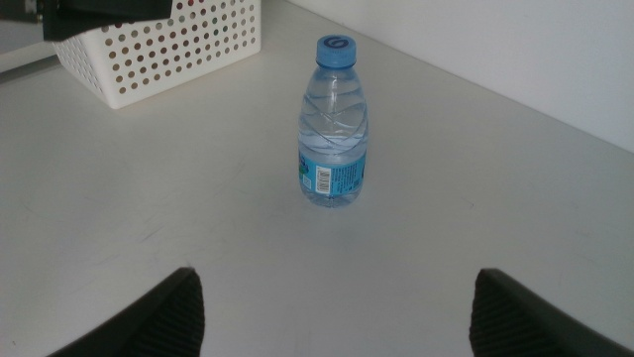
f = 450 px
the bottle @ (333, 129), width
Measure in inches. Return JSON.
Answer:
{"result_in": 2.4}
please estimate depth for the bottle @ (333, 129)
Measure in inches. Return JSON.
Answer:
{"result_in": 15.4}
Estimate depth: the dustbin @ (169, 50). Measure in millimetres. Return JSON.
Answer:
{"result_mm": 565}
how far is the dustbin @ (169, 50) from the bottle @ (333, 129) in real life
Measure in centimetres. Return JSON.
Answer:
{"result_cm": 29.0}
